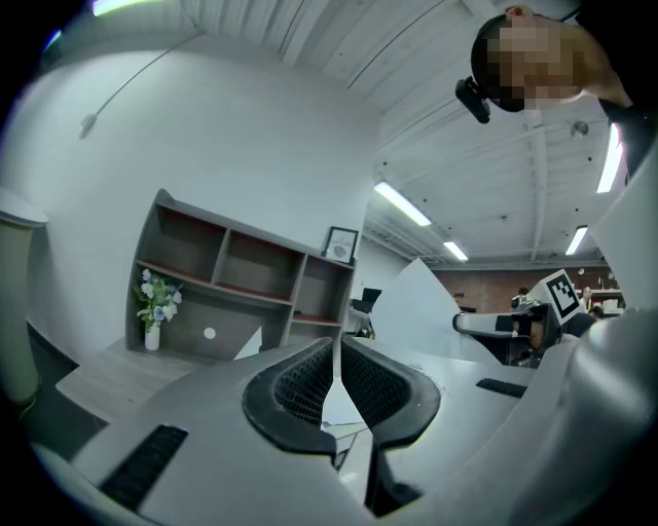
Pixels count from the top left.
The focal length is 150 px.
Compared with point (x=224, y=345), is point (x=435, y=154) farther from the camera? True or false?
True.
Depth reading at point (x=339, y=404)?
I'd say 46.3 cm.
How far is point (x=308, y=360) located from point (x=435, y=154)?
Around 228.0 cm.
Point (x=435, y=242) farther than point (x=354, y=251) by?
279.9 cm more distance.
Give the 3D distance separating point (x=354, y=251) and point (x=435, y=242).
Approximately 382.2 cm.
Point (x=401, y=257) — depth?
457.5 cm.
